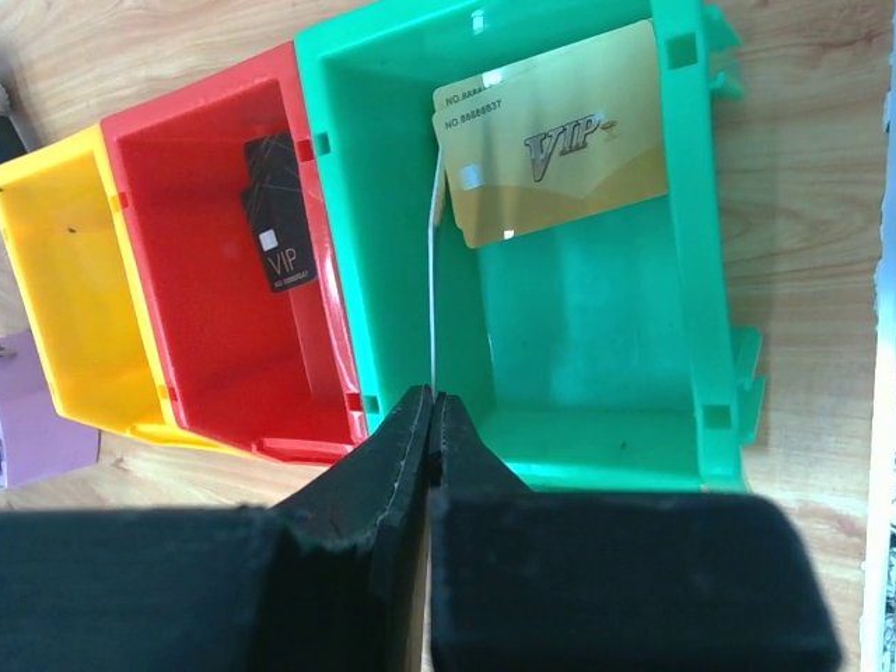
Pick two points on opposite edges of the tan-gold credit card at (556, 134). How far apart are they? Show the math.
Real size ≈ 5.7 cm
Edges: (535, 56), (580, 216)
Size in the image = √((580 - 535)² + (216 - 56)²) = 166 px
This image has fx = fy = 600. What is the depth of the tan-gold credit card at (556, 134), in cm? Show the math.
Depth = focal length · real size / size in the image = 600 · 5.7 / 166 = 20.6 cm
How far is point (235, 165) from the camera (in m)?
0.294
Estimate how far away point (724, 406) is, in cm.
15.4
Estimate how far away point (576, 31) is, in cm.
19.0
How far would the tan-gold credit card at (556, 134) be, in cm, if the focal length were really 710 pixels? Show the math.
Depth = focal length · real size / size in the image = 710 · 5.7 / 166 = 24.4 cm
